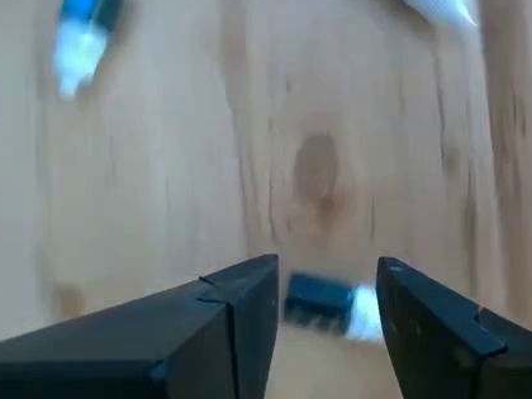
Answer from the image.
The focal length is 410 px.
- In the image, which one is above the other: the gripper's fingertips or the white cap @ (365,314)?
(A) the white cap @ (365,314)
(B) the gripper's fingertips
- B
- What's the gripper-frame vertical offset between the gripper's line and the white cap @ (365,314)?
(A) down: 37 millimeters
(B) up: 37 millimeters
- A
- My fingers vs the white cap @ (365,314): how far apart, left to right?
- right: 15 millimeters
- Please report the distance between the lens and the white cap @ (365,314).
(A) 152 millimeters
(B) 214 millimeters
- A
